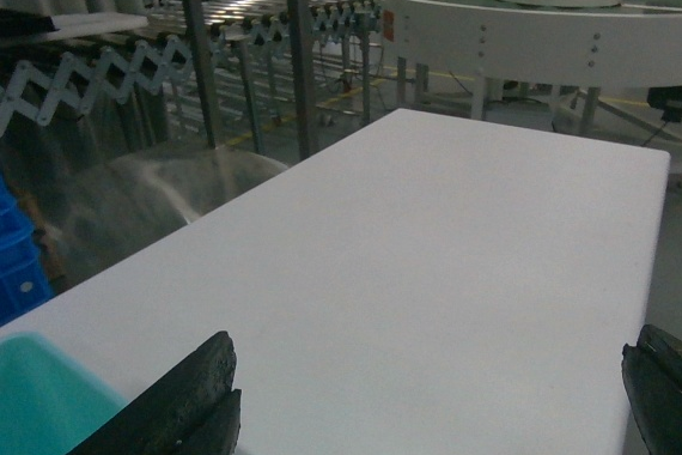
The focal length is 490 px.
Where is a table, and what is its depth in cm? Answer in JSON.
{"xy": [455, 277], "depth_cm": 48.7}
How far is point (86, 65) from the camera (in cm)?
136.4
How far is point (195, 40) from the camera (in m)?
1.351
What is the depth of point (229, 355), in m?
0.098
